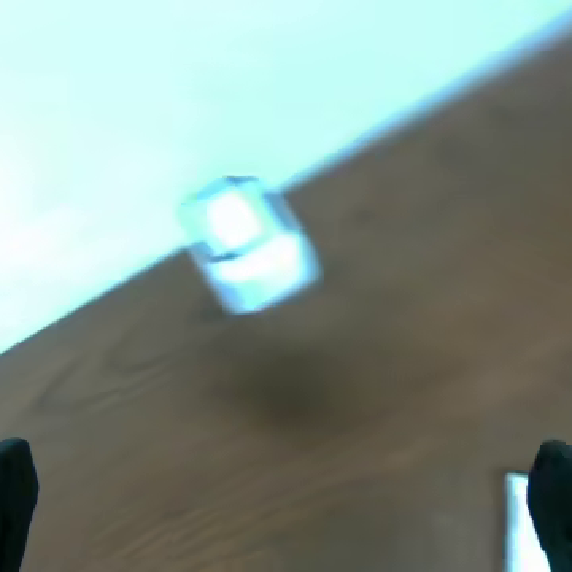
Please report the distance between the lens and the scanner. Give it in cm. 49.6 cm
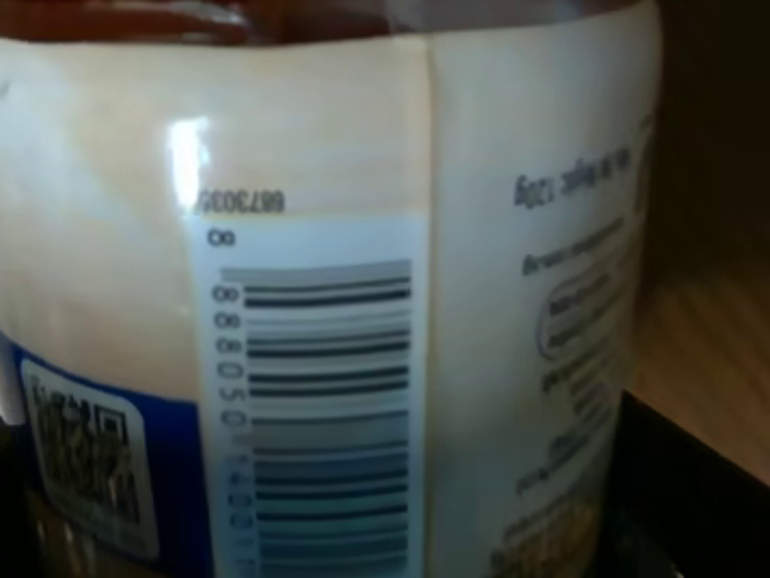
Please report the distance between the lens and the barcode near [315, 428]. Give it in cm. 5.5 cm
